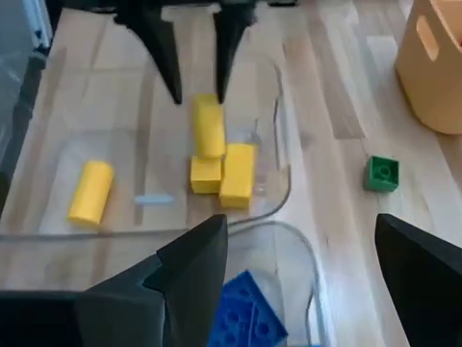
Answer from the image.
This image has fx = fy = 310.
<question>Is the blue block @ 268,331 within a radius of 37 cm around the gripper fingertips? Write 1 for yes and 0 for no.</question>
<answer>1</answer>
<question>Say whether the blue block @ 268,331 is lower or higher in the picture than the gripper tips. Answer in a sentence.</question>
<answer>The blue block @ 268,331 is lower in the picture.</answer>
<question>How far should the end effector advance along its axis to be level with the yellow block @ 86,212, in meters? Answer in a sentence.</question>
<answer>The axial distance from the jaws to the yellow block @ 86,212 is 0.164 m.</answer>
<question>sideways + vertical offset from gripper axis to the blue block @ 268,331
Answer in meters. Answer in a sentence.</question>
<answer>The in-plane displacement from the gripper axis to the blue block @ 268,331 amounts to 0.013 m left and 0.141 m down.</answer>
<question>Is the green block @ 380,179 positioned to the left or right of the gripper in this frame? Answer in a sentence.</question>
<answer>The green block @ 380,179 is positioned to the gripper's right.</answer>
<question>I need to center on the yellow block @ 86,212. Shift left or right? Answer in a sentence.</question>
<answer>In the photo, the yellow block @ 86,212 is found to the left of the gripper.</answer>
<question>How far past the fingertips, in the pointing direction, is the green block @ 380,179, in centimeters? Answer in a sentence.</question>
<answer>The remaining forward travel before the fingers are even with the green block @ 380,179 is 21.7 cm.</answer>
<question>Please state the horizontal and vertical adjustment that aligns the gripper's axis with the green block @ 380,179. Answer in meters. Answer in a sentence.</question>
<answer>The sideways and vertical offset from the gripper's axis to the green block @ 380,179 is 0.108 m right and 0.067 m down.</answer>
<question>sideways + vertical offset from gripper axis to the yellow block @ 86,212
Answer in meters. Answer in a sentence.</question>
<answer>The in-plane displacement from the gripper axis to the yellow block @ 86,212 amounts to 0.185 m left and 0.080 m down.</answer>
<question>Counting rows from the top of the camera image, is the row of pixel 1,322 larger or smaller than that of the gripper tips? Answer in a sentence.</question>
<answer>The row number is larger for pixel 1,322.</answer>
